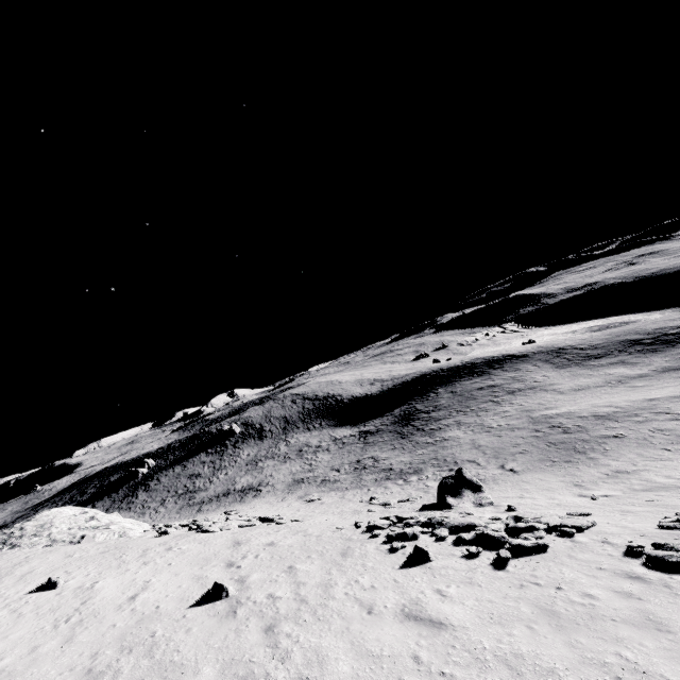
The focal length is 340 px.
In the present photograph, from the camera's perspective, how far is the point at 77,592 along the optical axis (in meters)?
12.7

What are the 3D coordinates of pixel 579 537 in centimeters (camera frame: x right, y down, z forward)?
(837, 688, 1188)

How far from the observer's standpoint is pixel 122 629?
31.5ft

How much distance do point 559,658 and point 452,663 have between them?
2.01 m

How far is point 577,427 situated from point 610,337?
146 feet

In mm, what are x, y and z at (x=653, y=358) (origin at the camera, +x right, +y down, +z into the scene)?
(43546, 2579, 47156)

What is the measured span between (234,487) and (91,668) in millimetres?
55963

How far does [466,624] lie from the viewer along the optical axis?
7.88 meters

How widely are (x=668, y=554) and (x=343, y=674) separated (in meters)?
9.15

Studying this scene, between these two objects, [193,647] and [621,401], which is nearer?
[193,647]

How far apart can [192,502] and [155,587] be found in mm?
54634

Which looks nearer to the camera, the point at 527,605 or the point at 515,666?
the point at 515,666

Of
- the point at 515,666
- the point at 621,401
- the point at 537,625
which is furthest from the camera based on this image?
the point at 621,401

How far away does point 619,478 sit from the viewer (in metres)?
20.6

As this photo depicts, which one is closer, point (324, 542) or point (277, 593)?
point (277, 593)

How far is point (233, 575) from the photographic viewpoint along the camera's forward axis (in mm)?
12539

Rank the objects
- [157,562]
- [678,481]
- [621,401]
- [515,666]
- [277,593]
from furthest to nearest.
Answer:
[621,401] > [678,481] > [157,562] > [277,593] > [515,666]

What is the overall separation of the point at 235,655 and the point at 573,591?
839cm

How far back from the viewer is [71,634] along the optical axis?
967 centimetres

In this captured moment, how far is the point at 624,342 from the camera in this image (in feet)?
188

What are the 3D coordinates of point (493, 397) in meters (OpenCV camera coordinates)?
(23.20, 8.75, 51.38)

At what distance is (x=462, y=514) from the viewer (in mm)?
16125

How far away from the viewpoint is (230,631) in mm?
8797
